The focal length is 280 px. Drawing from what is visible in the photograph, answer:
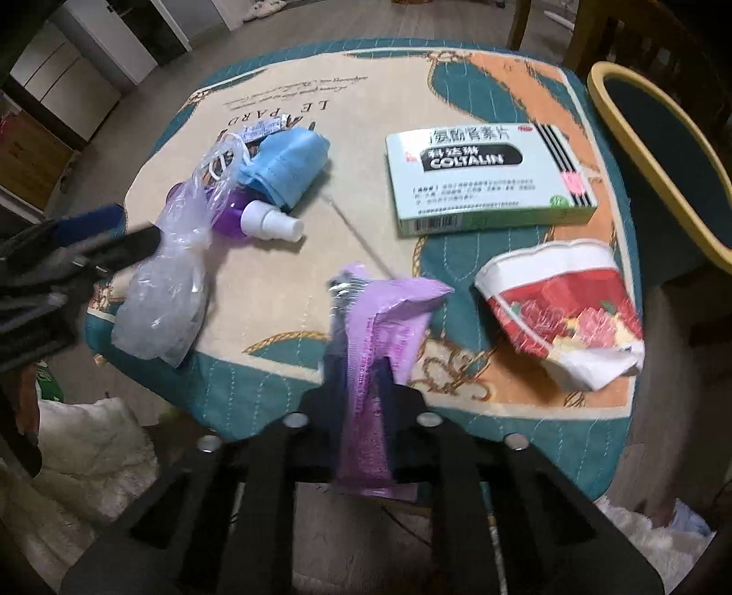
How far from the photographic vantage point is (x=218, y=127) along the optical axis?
22.8 cm

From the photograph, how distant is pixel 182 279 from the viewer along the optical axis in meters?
0.142

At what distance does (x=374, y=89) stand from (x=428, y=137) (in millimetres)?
102

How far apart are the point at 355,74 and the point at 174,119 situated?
261mm

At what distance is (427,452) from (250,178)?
0.164m

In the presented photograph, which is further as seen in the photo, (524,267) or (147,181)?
(147,181)

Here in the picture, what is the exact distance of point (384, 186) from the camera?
168 millimetres

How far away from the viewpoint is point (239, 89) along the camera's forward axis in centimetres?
24.4

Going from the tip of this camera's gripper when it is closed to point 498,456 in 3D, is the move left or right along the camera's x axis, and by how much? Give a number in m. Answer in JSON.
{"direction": "right", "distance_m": 0.038}

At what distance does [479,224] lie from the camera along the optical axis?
0.143 m

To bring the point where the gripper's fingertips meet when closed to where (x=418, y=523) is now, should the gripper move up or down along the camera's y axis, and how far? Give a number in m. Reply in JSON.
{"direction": "down", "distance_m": 0.288}

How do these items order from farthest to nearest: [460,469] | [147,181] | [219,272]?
[147,181] > [219,272] > [460,469]

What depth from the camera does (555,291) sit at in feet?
0.364

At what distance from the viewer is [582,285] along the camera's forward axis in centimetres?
10.9

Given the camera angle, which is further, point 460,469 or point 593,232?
point 593,232

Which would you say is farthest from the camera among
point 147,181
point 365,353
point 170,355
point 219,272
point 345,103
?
point 147,181

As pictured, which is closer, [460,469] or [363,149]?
[460,469]

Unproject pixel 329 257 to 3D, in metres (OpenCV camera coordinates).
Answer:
(-0.020, -0.025, 0.163)

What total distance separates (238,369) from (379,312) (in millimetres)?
95

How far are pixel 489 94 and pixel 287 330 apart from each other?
9.69 inches

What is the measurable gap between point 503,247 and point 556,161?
0.235 ft

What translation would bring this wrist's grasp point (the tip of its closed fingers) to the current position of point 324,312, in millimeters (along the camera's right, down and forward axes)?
(-22, -30, 26)

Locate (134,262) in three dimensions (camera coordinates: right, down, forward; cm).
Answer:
(-11.2, -1.8, 10.3)

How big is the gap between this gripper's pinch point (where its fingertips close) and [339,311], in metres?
0.034

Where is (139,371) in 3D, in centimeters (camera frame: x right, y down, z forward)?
(-18.1, 5.8, 16.9)

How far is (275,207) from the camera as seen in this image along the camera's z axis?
0.522ft

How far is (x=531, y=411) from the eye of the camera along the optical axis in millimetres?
117
